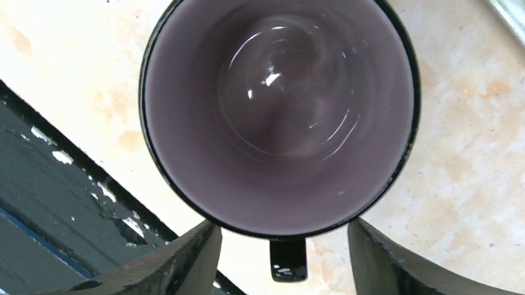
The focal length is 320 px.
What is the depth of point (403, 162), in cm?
10.5
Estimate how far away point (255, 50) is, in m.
0.17
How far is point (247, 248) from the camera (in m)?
0.22
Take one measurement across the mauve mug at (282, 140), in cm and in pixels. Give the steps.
Actual size ≈ 8.7 cm
Edges: (146, 140), (413, 140)
Apparent size = 413 − 146 = 267 px
